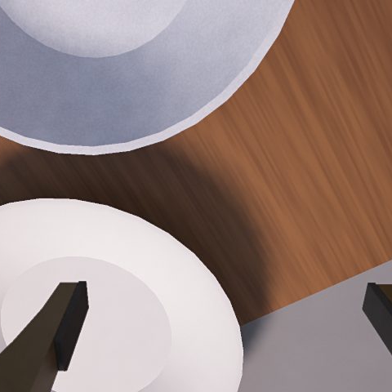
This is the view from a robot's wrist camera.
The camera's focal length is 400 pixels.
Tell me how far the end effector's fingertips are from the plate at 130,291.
9.8 cm
